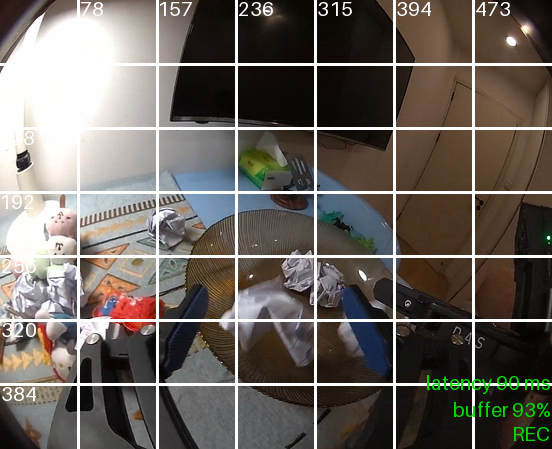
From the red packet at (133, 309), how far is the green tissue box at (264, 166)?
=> 41.4 centimeters
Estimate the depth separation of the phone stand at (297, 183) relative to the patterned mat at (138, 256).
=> 18.5 centimeters
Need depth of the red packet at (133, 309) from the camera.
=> 17.8 centimeters
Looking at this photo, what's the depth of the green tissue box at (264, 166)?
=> 49.3 centimeters
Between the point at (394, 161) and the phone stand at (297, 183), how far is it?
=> 117.2 centimeters
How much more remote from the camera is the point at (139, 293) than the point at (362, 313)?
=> 13.2 centimeters
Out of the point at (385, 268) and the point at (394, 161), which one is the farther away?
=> the point at (394, 161)
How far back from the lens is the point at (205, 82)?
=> 28.3 centimeters
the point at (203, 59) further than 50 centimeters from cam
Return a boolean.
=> false
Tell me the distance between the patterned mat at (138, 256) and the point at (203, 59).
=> 32.9 centimeters
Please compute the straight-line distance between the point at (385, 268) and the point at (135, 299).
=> 33.0 centimeters
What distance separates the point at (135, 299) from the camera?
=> 18.8 centimeters
